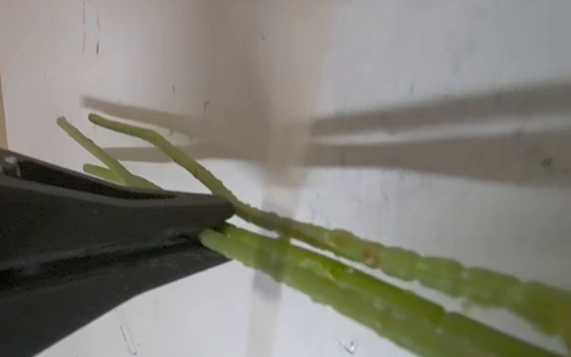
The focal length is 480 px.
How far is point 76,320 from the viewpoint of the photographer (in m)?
0.121

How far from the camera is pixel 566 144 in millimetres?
100

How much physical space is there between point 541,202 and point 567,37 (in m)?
0.028

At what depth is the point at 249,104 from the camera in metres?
0.171

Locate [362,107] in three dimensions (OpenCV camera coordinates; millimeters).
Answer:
(19, -16, 135)

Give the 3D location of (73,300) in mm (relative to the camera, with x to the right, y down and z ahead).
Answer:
(-56, 30, 118)

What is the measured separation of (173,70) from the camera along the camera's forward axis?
210 millimetres

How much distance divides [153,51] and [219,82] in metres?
0.056

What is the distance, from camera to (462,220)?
11.4 cm

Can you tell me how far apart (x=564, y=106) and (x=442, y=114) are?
2.4 centimetres

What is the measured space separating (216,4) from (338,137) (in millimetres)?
75

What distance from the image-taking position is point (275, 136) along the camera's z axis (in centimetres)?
16.1

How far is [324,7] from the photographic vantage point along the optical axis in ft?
0.473

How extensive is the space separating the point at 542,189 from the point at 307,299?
2.87 inches

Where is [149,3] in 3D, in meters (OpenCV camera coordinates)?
(-0.062, -0.070, 0.222)

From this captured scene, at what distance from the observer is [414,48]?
123 millimetres

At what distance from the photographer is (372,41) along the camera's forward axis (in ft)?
0.433
